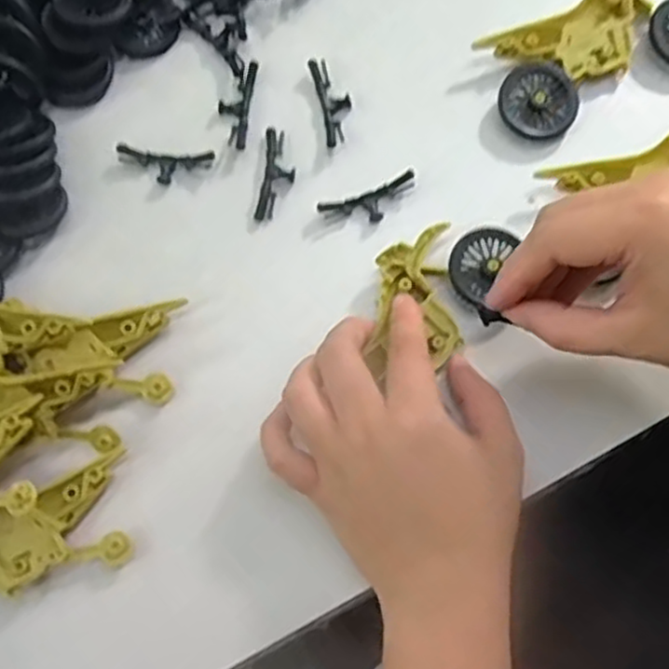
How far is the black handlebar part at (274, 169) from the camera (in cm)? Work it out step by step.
Edges: (272, 127), (259, 222)
Actual size ≈ 4.7 cm
Size in the image = √((272 - 259)² + (222 - 127)²) = 96 px
Focal length ≈ 710 px
Distance from the camera = focal length × actual size / size in the image = 710 × 4.7 / 96 = 34.8 cm
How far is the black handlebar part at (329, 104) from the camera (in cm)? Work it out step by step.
Edges: (323, 58), (343, 142)
Actual size ≈ 4.3 cm
Size in the image = √((343 - 323)² + (142 - 58)²) = 86 px
Distance from the camera = focal length × actual size / size in the image = 710 × 4.3 / 86 = 35.5 cm
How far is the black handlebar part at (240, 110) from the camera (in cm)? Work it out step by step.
Edges: (252, 60), (237, 150)
Actual size ≈ 4.6 cm
Size in the image = √((252 - 237)² + (150 - 60)²) = 91 px
Distance from the camera = focal length × actual size / size in the image = 710 × 4.6 / 91 = 35.9 cm
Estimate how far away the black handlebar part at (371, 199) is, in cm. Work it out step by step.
Edges: (317, 211), (415, 174)
Actual size ≈ 5.0 cm
Size in the image = √((415 - 317)² + (211 - 174)²) = 105 px
Distance from the camera = focal length × actual size / size in the image = 710 × 5.0 / 105 = 33.8 cm
